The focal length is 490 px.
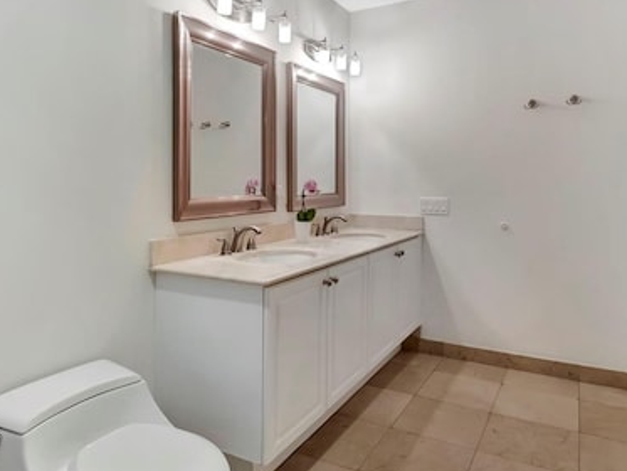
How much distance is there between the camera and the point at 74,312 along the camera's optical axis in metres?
1.68

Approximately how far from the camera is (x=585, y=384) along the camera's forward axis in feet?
9.52

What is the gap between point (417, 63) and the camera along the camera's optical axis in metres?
3.19

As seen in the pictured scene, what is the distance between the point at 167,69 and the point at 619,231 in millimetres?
2524

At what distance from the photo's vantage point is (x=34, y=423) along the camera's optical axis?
136 centimetres

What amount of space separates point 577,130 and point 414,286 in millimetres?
1341

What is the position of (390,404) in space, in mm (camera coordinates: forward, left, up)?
(2668, -407, -875)

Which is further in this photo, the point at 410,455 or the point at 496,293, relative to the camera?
the point at 496,293

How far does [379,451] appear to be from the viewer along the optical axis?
2225 mm

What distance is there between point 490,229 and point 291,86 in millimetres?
1514

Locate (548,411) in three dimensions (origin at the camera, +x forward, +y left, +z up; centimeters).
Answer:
(259, -120, -88)

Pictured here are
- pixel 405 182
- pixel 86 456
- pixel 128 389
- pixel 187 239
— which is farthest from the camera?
pixel 405 182

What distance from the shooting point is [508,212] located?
9.89 ft

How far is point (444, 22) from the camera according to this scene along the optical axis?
10.1ft

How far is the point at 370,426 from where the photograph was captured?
2.44 m

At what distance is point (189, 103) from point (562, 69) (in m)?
2.16

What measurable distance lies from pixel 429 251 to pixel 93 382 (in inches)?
89.3

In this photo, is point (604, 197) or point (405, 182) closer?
point (604, 197)

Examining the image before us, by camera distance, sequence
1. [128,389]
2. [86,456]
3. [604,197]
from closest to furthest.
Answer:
[86,456] < [128,389] < [604,197]

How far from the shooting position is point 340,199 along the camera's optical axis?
333cm

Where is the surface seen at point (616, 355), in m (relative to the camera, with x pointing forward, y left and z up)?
(2.84, -1.71, -0.66)

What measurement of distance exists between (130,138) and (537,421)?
2.29m

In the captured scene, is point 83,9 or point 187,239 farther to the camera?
point 187,239
